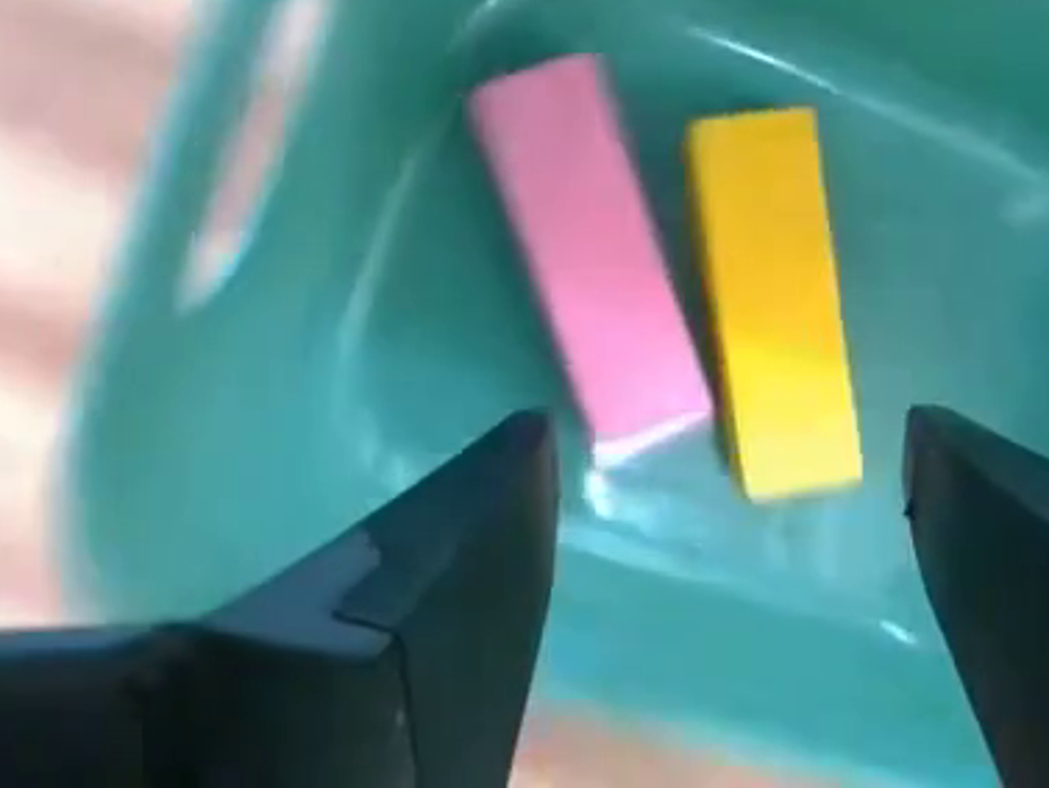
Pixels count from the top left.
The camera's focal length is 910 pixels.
1. If the gripper fingers can only open to 60 millimetres, is the yellow bar @ (755,148) narrow enough to fit between them? Return a boolean.
True
2. Which way, left or right, should the pink bar @ (543,109) be dragged across the image to reach the yellow bar @ (755,148)?
Right.
3. Is a gripper opening of 10 millimetres wide enough to fit around the pink bar @ (543,109)? Return a boolean.
False
